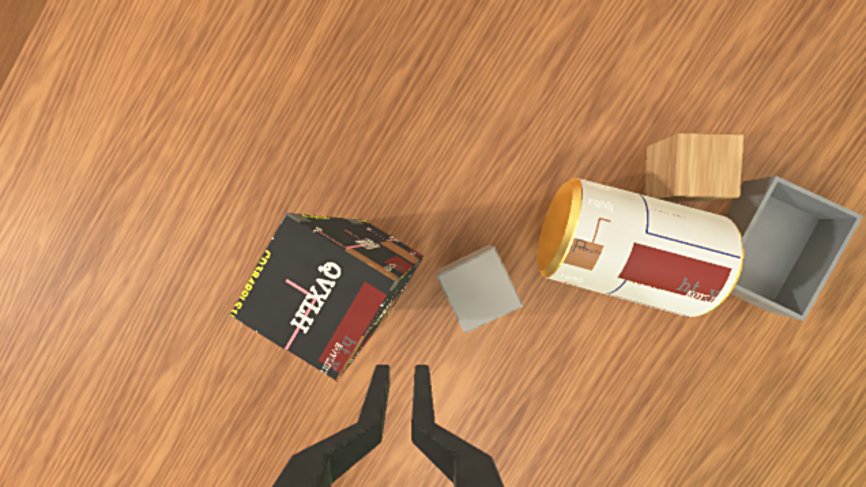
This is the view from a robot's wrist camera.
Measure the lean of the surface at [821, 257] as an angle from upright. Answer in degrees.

0 deg

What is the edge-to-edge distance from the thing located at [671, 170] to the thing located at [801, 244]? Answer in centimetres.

2.3 cm

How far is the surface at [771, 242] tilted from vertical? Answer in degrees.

90 deg

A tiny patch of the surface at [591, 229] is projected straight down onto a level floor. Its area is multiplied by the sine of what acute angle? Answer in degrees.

87 deg

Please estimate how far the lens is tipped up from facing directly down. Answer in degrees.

4 deg

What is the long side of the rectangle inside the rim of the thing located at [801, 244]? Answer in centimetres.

7.8 cm

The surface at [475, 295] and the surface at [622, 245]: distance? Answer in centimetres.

10.0 cm

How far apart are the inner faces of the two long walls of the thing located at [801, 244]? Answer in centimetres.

6.0 cm

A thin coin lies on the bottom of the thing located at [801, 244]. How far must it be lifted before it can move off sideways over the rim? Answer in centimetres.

2.7 cm

